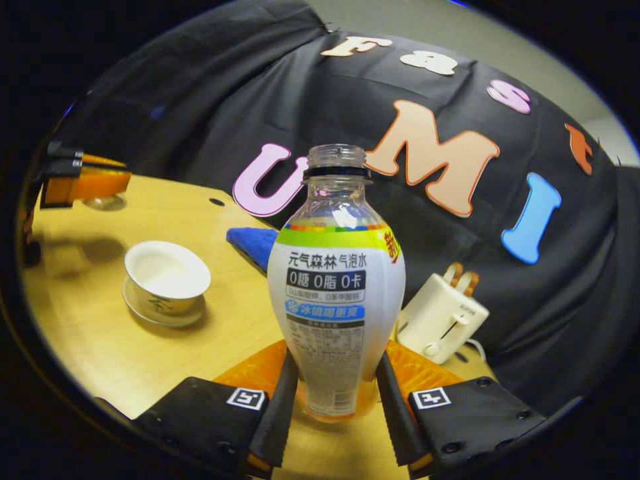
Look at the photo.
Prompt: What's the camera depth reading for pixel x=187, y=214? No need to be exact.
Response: 474 millimetres

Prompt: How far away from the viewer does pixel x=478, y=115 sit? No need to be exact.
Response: 462 millimetres

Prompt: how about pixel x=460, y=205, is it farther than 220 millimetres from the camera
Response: yes

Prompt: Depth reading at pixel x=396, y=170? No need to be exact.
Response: 580 millimetres

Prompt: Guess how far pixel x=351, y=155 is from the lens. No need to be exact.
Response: 88 millimetres

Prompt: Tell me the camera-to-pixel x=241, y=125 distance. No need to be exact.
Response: 774 millimetres

